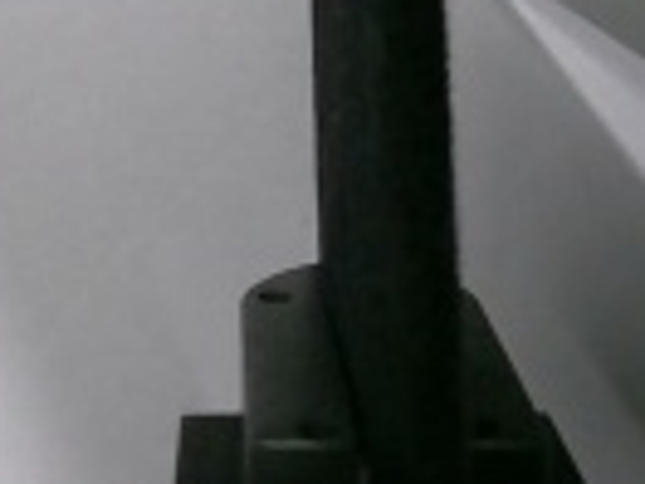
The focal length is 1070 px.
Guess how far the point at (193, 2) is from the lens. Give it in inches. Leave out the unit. 7.5
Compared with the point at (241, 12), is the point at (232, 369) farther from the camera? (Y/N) N
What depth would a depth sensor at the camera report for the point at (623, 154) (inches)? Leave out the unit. 6.6
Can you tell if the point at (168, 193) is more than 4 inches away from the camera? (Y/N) Y
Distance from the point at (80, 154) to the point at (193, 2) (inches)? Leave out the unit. 1.4
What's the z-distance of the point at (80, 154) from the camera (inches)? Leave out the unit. 7.1
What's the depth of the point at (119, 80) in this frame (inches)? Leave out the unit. 7.3
